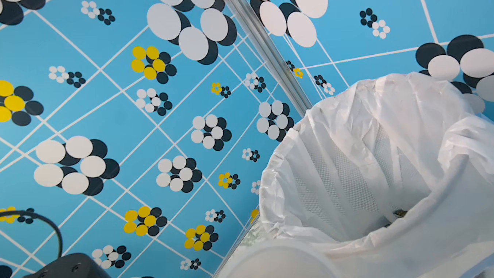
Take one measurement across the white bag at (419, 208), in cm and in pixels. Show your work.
Physical size ≈ 25.4 cm
Edge pixels: (305, 116), (489, 265)
Size in pixels = √((489 − 305)² + (265 − 116)²) = 237 px
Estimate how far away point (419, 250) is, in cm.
18.9
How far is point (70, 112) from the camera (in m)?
0.524
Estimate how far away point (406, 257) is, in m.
0.193
